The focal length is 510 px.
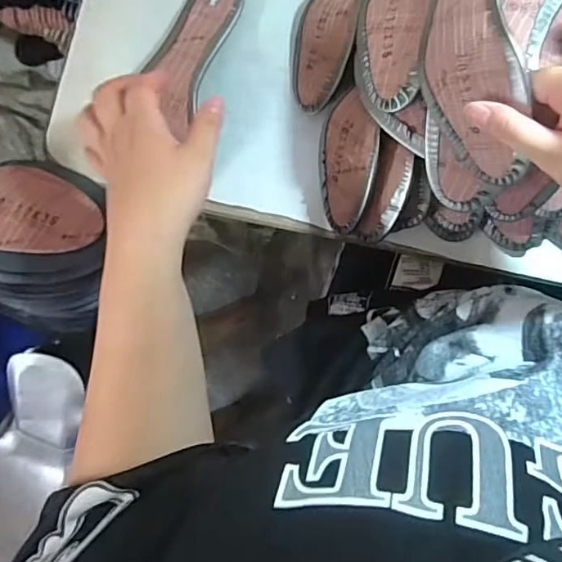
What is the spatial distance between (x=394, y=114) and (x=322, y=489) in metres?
0.257

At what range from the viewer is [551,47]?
1.137ft

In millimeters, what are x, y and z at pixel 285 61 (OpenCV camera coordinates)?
(6, -211, 471)

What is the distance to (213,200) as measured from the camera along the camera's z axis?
1.600 ft

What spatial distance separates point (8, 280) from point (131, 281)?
0.592 feet

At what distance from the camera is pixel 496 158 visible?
1.027 feet

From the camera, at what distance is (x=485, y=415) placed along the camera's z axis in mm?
255

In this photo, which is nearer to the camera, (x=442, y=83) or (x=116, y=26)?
(x=442, y=83)

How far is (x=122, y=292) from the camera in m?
0.384

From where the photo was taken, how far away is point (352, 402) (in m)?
0.308

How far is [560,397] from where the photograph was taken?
10.76 inches

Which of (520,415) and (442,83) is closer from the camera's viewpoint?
(520,415)

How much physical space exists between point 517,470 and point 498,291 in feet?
0.645

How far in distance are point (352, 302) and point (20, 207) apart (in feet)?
0.986

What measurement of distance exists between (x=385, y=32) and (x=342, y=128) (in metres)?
0.088

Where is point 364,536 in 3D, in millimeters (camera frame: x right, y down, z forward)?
(36, 100, 220)

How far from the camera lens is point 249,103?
1.561 ft

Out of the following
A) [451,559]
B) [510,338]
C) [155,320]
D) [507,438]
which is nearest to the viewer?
[451,559]

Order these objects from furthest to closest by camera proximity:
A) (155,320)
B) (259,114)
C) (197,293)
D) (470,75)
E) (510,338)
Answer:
(197,293) > (259,114) > (155,320) > (510,338) > (470,75)

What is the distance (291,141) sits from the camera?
1.572 feet

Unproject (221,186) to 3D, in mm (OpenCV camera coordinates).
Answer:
(-51, -91, 487)

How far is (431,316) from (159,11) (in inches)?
15.26
